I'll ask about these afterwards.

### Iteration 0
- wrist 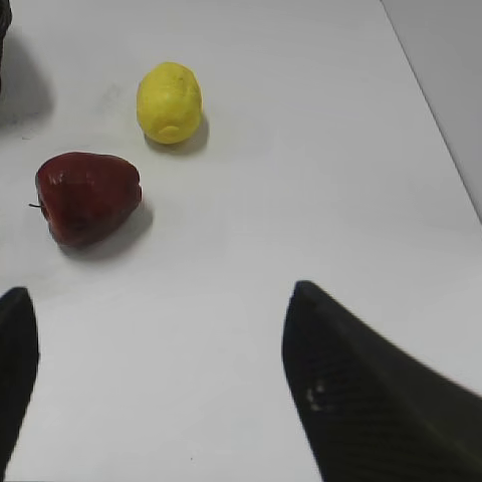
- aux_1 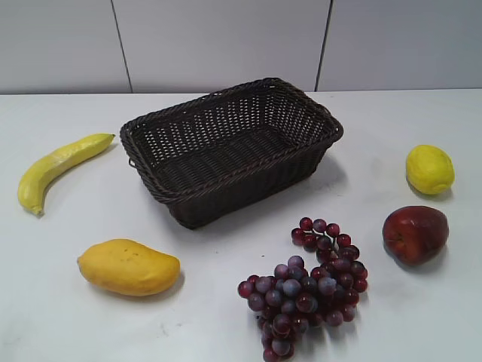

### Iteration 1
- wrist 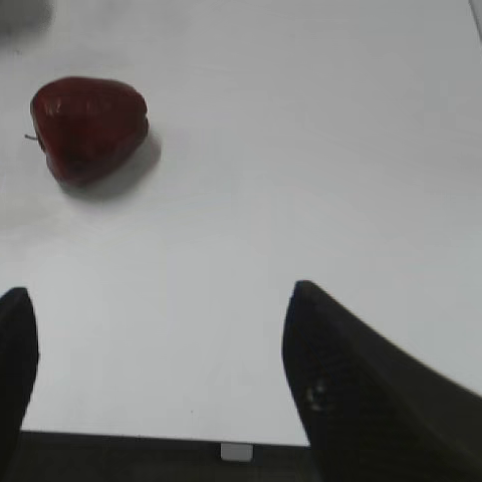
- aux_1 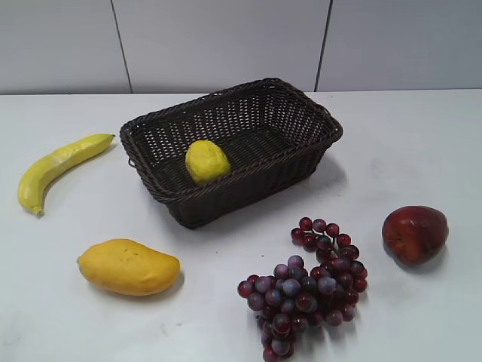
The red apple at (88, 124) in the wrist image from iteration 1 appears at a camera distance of 0.321 metres.
